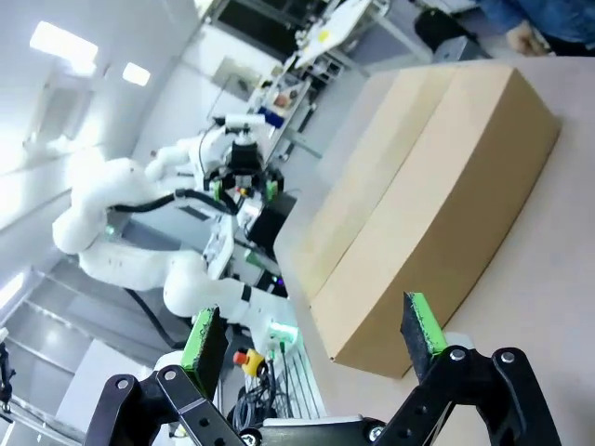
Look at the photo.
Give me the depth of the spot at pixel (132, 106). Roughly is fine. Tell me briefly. In camera coordinates, the spot at pixel (132, 106) has a depth of 437 centimeters.
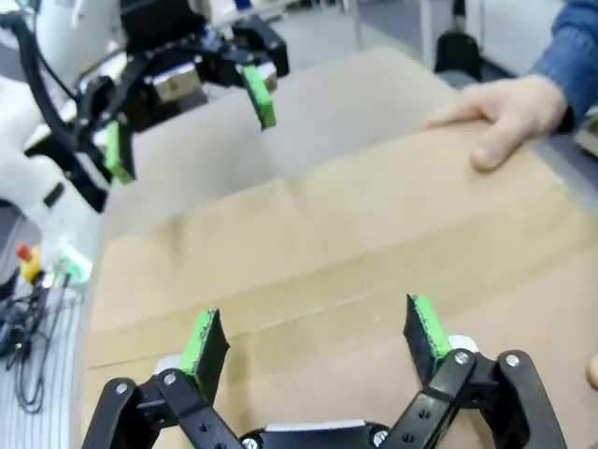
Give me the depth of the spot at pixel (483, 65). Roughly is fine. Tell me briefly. In camera coordinates, the spot at pixel (483, 65) has a depth of 203 centimeters.
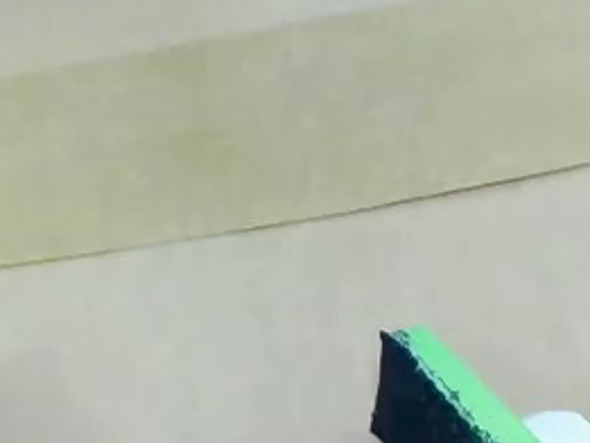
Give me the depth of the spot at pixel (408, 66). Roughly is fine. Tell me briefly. In camera coordinates, the spot at pixel (408, 66) has a depth of 20 centimeters.
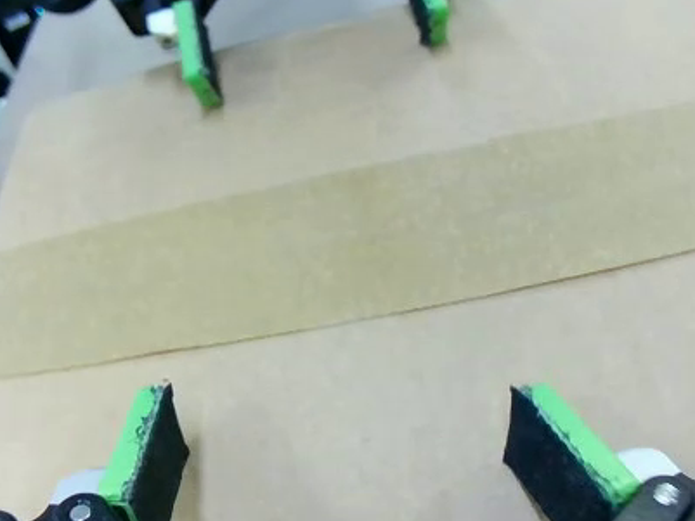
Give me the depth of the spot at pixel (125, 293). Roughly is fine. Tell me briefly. In camera coordinates, the spot at pixel (125, 293) has a depth of 18 centimeters.
